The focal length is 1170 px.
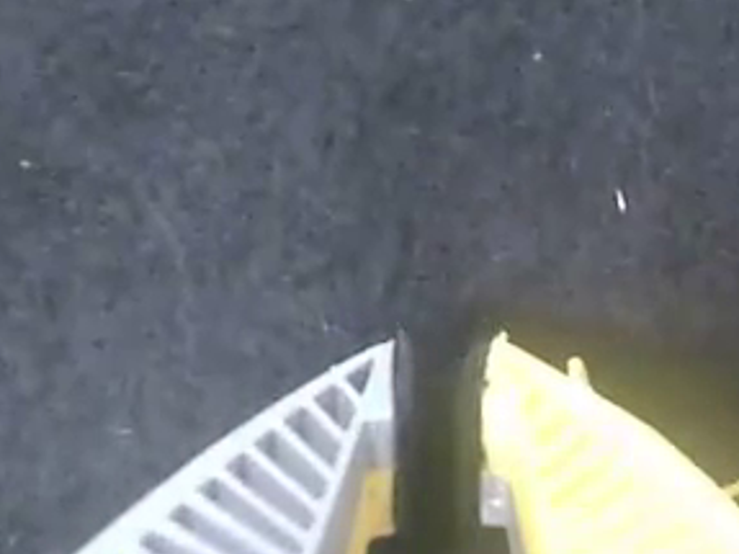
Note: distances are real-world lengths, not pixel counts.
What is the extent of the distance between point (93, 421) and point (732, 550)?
0.07 meters

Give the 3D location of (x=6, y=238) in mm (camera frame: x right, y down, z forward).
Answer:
(-38, -4, 132)

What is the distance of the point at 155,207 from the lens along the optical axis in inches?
5.18

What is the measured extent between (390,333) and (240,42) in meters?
0.04

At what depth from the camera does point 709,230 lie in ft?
0.43

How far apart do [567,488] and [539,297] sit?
0.03 m

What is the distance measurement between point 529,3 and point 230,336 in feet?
0.16

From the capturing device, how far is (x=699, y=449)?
131 mm

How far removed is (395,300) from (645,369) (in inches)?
1.15

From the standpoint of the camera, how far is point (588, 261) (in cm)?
13.1

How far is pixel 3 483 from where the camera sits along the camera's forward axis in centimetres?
13.3

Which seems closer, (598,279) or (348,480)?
(348,480)

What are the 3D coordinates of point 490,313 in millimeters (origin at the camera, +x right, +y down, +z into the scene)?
(13, 4, 131)

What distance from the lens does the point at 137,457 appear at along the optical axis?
0.13 m

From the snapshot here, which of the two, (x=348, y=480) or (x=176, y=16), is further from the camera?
(x=176, y=16)

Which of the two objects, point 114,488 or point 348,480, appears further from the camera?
point 114,488

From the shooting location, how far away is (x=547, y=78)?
13.0cm

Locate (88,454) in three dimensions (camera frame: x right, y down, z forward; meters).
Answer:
(-0.030, 0.019, 0.132)

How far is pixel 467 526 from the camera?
0.13 m

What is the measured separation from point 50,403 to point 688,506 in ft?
0.23

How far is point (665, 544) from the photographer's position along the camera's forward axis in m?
0.09
